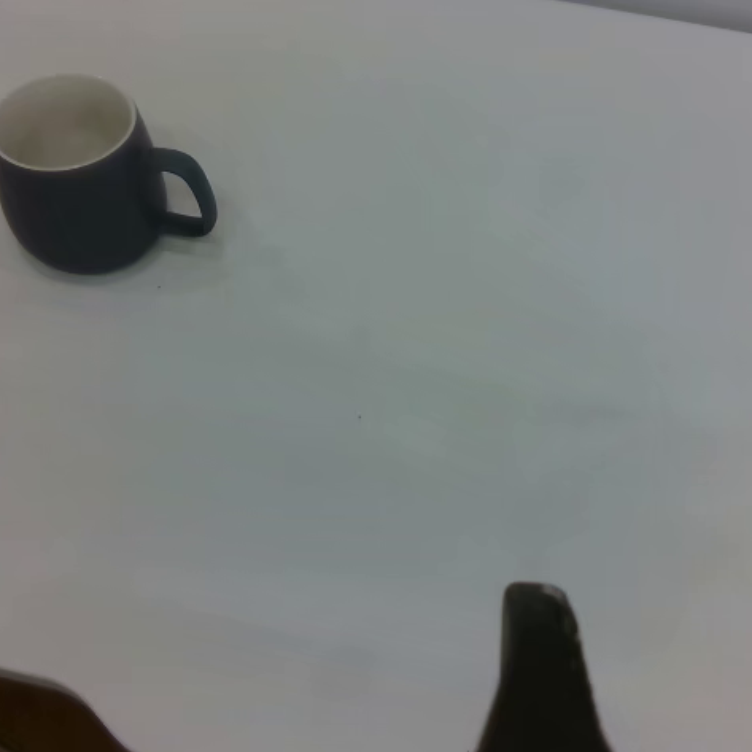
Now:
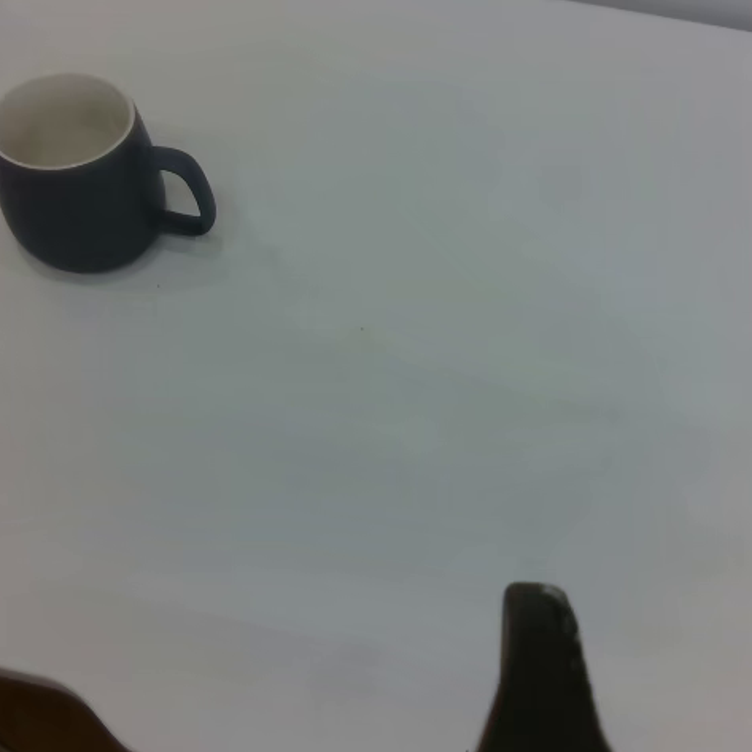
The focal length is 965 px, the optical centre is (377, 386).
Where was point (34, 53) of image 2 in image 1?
[35, 55]
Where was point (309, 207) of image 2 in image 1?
[310, 208]
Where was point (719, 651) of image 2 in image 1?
[719, 651]
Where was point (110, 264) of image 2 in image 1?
[111, 266]
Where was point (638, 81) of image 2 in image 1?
[638, 83]
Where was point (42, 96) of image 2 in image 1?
[43, 97]
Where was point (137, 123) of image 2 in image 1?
[138, 124]
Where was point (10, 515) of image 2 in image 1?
[11, 516]
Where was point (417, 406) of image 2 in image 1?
[417, 406]
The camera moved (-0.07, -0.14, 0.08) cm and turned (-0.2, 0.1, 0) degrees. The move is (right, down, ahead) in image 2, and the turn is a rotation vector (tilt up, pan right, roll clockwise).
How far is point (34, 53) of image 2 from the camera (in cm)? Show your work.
Same point in image 1: (35, 55)
Lens distortion: small
With the camera's turn undone = (35, 55) rotated by (0.2, -0.1, 0) degrees = (33, 51)
Shift in y = 51 − 53 = -2 px, too small to triangulate
Depth by eye ≈ 69.6 cm
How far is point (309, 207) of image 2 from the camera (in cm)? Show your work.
Same point in image 1: (310, 208)
Lens distortion: small
With the camera's turn undone = (310, 208) rotated by (0.2, -0.1, 0) degrees = (308, 204)
Shift in y = 204 − 207 = -3 px, too small to triangulate
Depth by eye ≈ 62.3 cm
